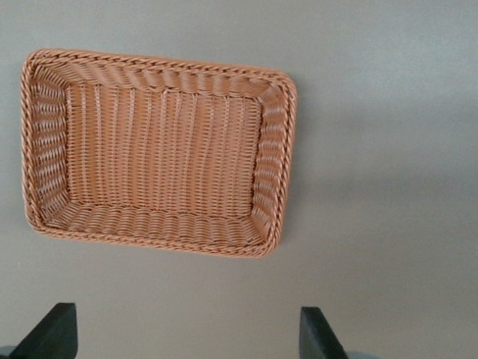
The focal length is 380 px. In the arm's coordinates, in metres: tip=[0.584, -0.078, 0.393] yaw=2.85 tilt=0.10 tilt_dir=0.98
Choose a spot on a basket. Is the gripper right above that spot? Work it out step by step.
Basket: pixel (154, 152)
Spot straight below the gripper: (213, 177)
Offset right in the image: about -0.084 m
Offset up in the image: about 0.037 m
Image right, in the arm's axes = (cos(yaw), sin(yaw)) = (cos(2.85), sin(2.85)) = (-0.958, 0.287)
Image up, in the arm's axes = (-sin(yaw), cos(yaw)) = (-0.287, -0.958)
Move = offset right * image right + offset up * image up = -0.084 * (-0.958, 0.287) + 0.037 * (-0.287, -0.958) = (0.070, -0.060) m
Target = tip + move = (0.584, -0.078) + (0.070, -0.060) = (0.654, -0.138) m
Distance to move = sqrt(0.070^2 + (-0.060)^2) = 0.092 m
Lined up (within 0.02 m)? 0.092 >= 0.02, so no
